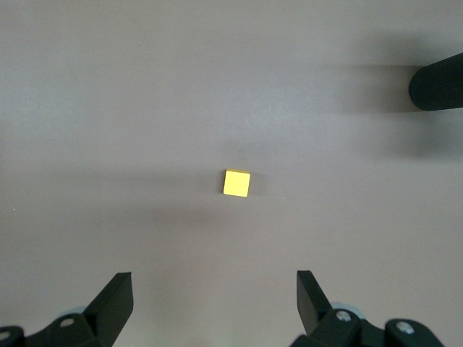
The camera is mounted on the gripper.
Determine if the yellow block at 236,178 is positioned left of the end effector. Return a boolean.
false
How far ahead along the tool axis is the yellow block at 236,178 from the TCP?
The yellow block at 236,178: 41.9 cm.
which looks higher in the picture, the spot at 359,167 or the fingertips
The spot at 359,167 is higher in the picture.
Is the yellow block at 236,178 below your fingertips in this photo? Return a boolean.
False.
